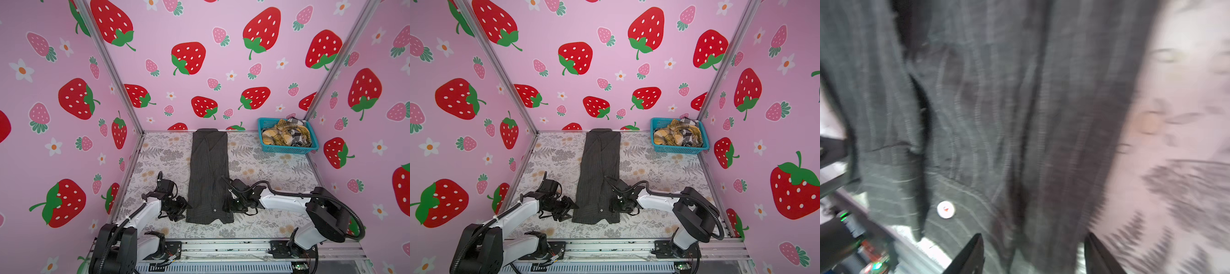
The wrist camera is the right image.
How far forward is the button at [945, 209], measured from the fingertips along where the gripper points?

Close to 0.022 meters.

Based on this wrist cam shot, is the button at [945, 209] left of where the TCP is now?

Yes.

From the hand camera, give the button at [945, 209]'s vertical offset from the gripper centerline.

Estimate: 0.003 meters up.

